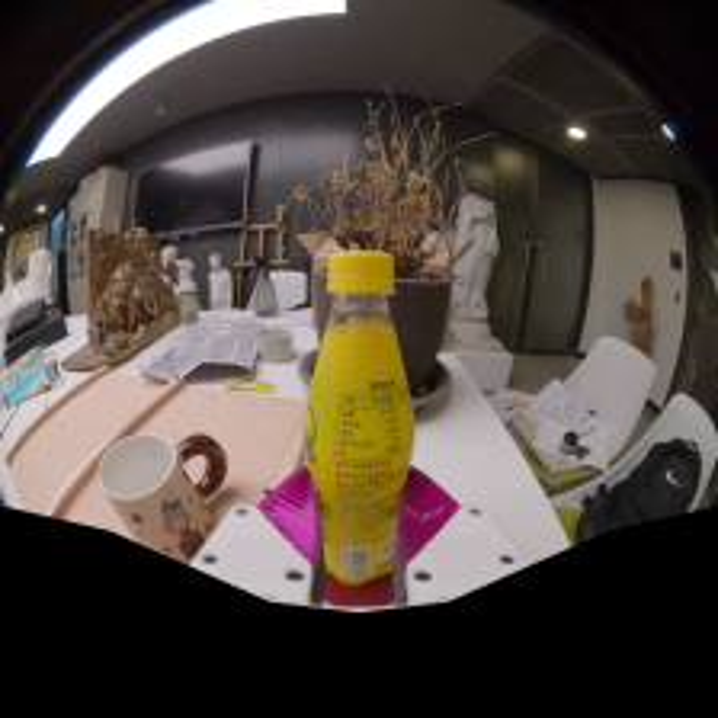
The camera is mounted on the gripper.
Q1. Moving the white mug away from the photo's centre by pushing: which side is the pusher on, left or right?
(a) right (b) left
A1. (a) right

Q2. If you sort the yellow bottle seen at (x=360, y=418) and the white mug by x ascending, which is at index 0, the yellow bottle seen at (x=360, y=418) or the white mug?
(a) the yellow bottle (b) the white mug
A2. (b) the white mug

